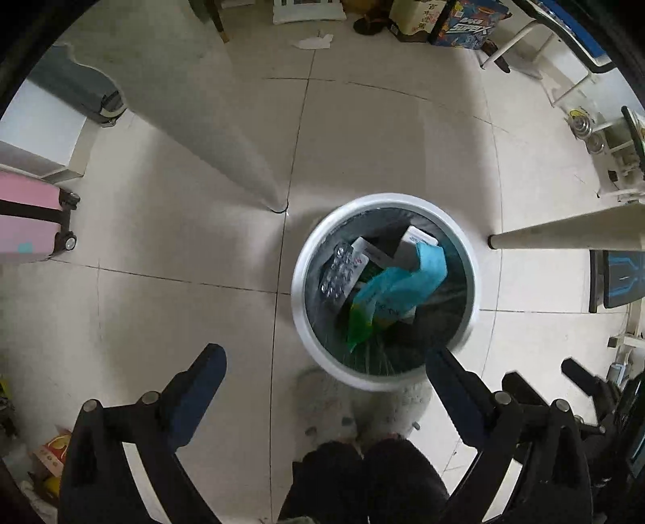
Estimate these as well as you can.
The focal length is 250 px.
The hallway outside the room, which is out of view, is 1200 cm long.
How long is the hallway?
The hallway is 1200 cm long.

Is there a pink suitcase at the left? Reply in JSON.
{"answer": "yes"}

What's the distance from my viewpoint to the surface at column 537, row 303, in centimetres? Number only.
56.9

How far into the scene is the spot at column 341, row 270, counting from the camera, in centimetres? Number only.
40.5

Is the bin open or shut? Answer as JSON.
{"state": "open"}

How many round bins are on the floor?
There is one round bin on the floor.

